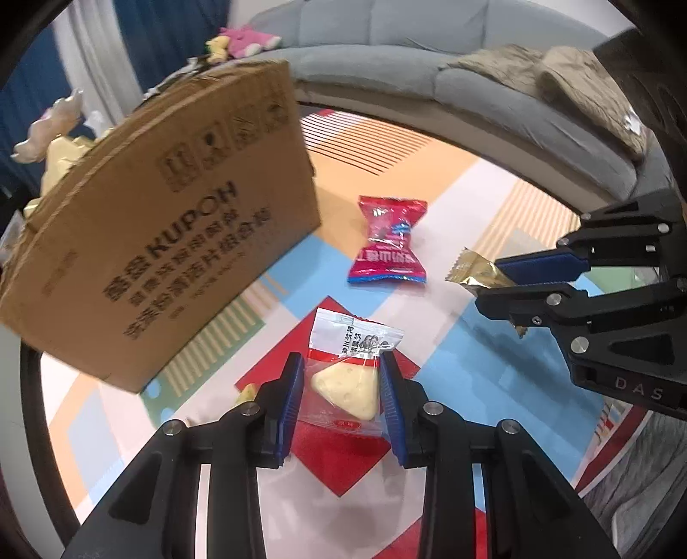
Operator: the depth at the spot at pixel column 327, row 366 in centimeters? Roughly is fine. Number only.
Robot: 12
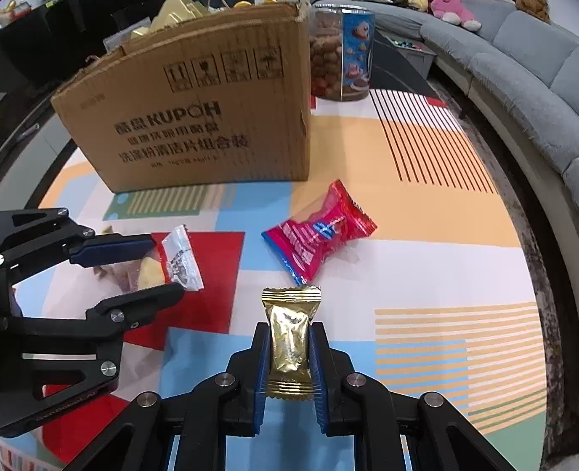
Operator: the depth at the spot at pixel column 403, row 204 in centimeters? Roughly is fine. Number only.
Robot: 22
